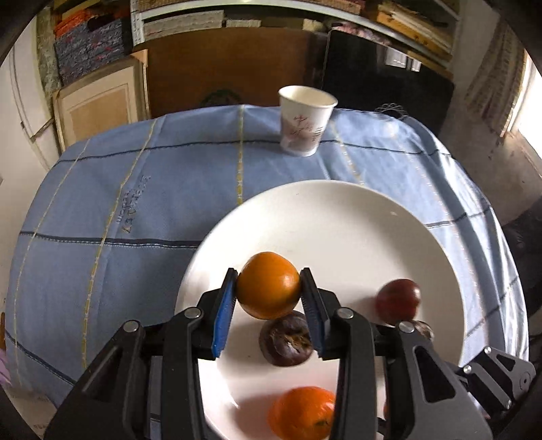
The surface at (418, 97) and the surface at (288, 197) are 52.0 inches apart.
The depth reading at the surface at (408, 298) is 4.9 inches.
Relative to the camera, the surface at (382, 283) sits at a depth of 6.7 inches.
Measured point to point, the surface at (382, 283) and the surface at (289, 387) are 4.9 inches apart.
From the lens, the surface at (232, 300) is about 4.0 inches away.
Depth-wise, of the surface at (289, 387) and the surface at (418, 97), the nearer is the surface at (289, 387).
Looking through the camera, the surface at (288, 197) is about 7.3 inches away.
